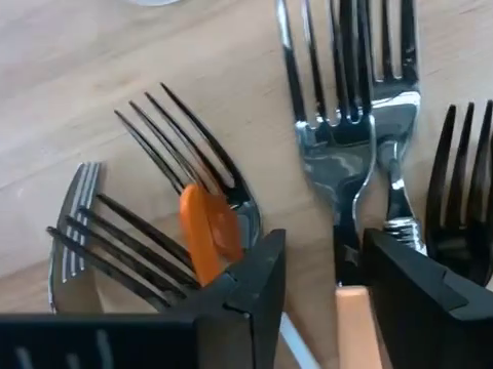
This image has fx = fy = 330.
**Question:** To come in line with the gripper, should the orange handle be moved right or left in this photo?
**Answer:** right

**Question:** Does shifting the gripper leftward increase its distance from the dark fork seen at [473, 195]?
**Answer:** yes

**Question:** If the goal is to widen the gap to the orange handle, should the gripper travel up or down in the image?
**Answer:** down

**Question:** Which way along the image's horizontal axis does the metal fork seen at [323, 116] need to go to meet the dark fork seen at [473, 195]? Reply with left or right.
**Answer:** right

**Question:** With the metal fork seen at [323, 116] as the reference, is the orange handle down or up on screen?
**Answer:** down

